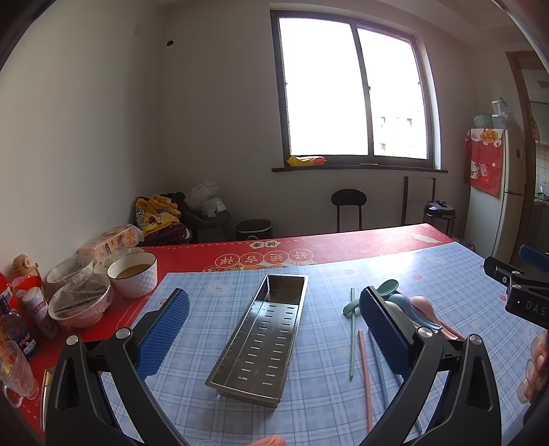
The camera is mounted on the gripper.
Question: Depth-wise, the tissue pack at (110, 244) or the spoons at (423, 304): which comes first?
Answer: the spoons

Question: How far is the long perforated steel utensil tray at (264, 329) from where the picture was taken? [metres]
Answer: 0.345 m

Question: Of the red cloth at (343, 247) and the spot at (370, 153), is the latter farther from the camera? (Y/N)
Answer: Y

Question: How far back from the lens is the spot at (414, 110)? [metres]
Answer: 1.354 m

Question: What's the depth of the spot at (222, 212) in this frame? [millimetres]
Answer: 1239 mm

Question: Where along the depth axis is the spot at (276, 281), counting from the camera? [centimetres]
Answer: 45.1 cm

